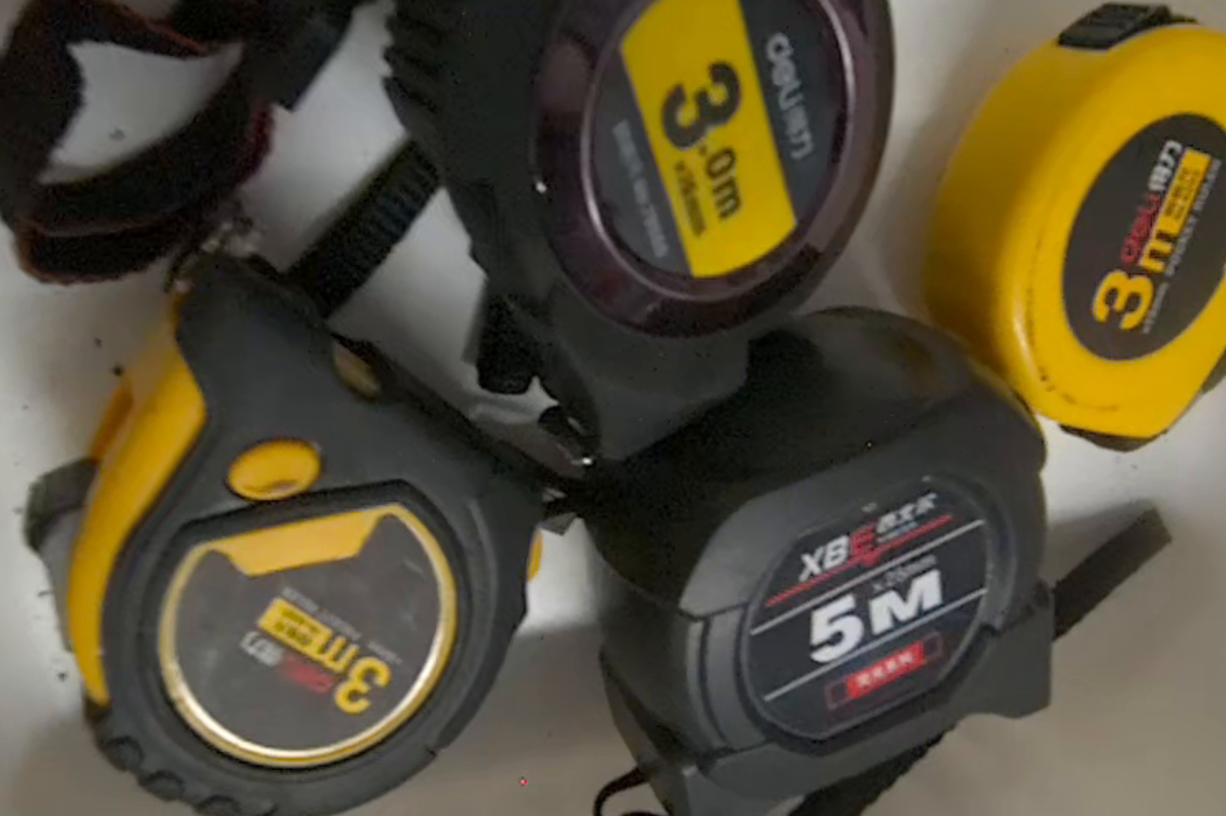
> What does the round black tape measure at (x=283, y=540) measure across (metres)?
Around 0.060 m across.
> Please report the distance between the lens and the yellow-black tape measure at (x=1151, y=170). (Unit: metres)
The yellow-black tape measure at (x=1151, y=170) sits about 0.161 m away.
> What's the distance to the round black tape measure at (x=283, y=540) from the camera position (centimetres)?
That's 14.2 cm.
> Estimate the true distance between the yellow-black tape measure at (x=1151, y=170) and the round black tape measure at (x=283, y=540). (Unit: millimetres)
About 133 mm apart.
